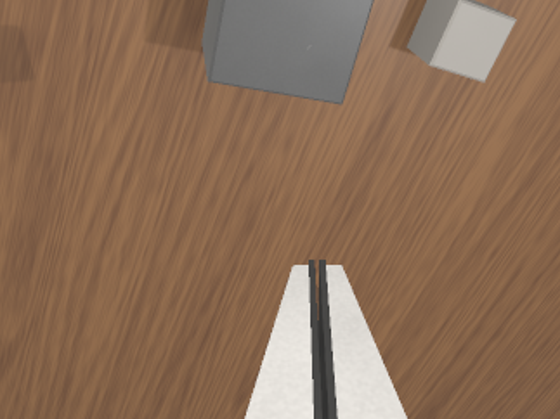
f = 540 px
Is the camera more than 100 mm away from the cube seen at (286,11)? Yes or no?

yes

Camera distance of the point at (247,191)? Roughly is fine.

258 mm

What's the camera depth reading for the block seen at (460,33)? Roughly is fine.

203 mm

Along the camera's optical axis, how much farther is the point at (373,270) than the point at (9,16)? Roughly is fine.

98 mm

